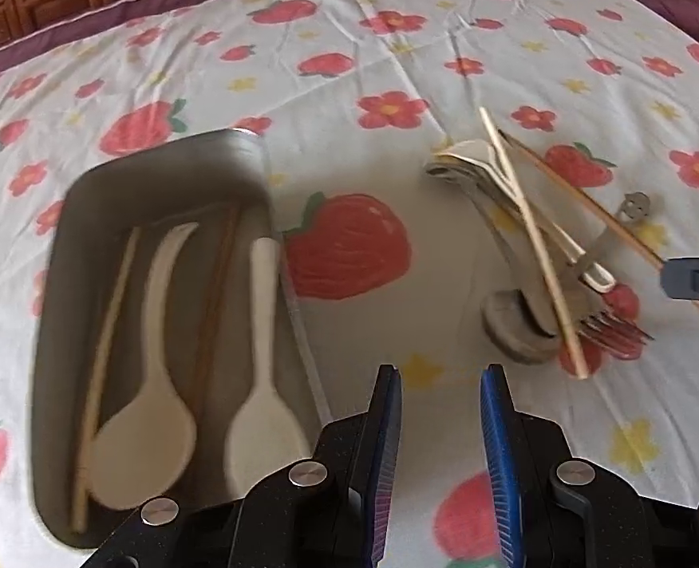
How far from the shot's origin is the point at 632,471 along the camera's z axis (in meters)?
0.178

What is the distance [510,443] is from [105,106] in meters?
0.465

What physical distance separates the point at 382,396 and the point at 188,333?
0.167 m

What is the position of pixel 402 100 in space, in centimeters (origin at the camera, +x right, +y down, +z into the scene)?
(3.8, -14.2, 36.1)

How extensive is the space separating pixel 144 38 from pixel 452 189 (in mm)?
451

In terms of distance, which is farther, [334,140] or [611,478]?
[334,140]

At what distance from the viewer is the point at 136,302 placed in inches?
10.24

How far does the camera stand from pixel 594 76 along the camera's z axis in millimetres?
379

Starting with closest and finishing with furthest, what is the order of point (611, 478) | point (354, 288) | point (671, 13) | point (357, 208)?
point (611, 478) → point (354, 288) → point (357, 208) → point (671, 13)

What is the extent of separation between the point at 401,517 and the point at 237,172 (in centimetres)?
20.5

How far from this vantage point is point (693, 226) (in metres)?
0.259

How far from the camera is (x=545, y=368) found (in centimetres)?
21.5

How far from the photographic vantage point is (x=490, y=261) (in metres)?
0.258

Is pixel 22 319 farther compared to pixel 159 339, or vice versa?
pixel 22 319

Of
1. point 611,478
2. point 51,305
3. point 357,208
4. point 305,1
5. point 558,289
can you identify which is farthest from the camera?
point 305,1

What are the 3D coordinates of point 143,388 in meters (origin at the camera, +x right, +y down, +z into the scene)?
(-0.100, 0.050, 0.216)

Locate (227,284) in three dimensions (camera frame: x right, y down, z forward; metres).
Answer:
(-0.067, 0.001, 0.263)

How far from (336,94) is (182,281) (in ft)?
0.660

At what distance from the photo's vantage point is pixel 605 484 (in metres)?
0.069

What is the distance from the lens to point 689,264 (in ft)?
0.584

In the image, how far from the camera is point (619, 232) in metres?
0.261

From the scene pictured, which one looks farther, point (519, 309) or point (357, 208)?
point (357, 208)

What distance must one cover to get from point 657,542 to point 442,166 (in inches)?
10.77
